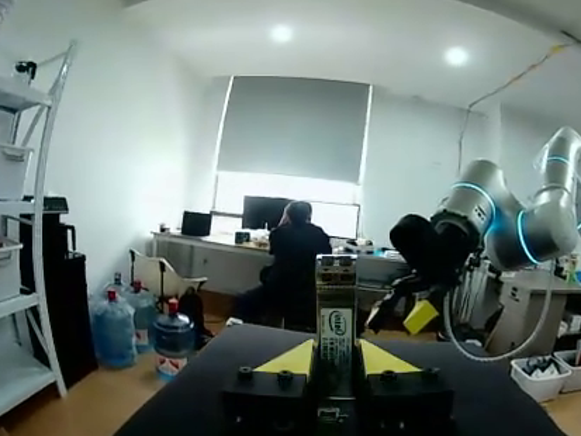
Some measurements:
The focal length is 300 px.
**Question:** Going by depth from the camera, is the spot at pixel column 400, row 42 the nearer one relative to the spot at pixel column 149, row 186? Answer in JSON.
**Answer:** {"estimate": true}

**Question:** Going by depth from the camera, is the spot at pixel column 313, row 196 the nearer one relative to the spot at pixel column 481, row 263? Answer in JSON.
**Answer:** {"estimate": false}

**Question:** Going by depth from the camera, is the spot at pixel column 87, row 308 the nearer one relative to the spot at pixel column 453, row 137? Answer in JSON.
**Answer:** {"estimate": true}

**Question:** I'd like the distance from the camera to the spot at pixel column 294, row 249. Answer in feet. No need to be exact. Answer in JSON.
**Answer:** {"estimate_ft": 7}

